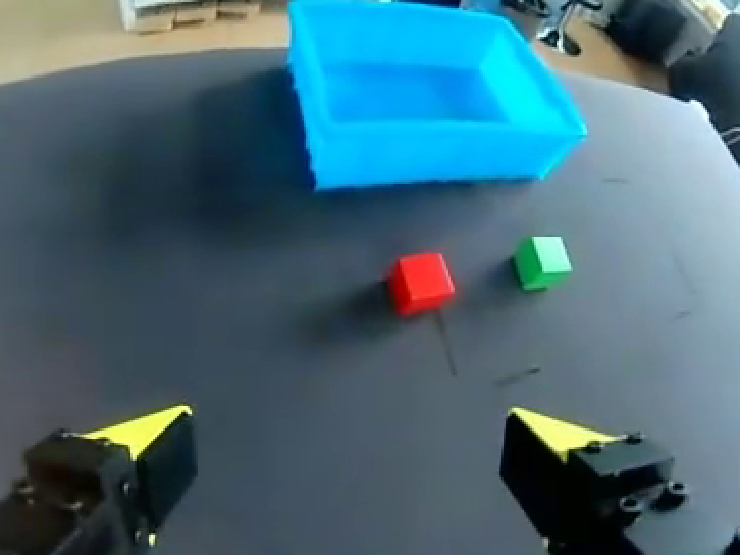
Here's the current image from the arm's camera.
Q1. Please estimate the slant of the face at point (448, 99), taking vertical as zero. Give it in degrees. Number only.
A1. 88

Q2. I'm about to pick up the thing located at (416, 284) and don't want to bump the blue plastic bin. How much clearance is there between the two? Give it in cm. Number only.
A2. 7.1

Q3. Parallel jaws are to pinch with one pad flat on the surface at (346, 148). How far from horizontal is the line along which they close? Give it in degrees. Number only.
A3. 5

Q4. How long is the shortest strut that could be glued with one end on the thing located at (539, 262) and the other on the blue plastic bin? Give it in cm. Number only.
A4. 6.4

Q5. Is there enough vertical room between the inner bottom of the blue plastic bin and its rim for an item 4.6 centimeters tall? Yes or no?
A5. Yes.

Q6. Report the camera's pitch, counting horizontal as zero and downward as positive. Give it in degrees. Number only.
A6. 62

